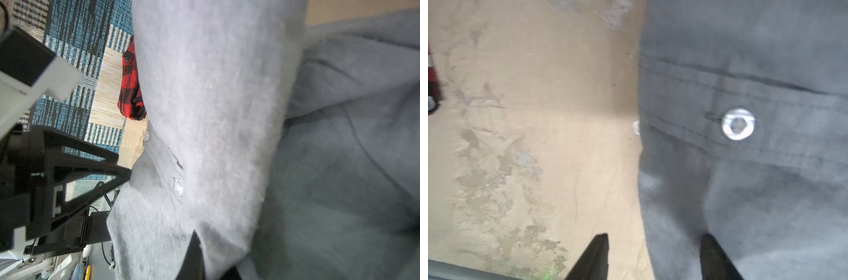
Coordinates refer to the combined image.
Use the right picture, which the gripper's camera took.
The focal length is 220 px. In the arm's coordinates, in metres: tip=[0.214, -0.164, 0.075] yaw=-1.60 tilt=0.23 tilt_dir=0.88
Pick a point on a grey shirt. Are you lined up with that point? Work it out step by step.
Grey shirt: pixel (825, 170)
Where the gripper would land: (668, 165)
Offset right in the image ≈ 0.070 m
Offset up in the image ≈ 0.032 m, after correcting for the viewing angle (in raw pixels, the point is below the landing spot)
Image right, in the arm's axes = (cos(yaw), sin(yaw)) = (cos(-1.60), sin(-1.60)) = (-0.029, -1.000)
Image up, in the arm's axes = (-sin(yaw), cos(yaw)) = (1.000, -0.029)
Move = offset right · image right + offset up · image up = 0.070 · (-0.029, -1.000) + 0.032 · (1.000, -0.029) = (0.030, -0.071) m
Goal = tip + move = (0.214, -0.164) + (0.030, -0.071) = (0.244, -0.235) m
Length of the move = √(0.030² + (-0.071)²) = 0.077 m
Lined up (within 0.02 m)? 0.077 ≥ 0.02, so no
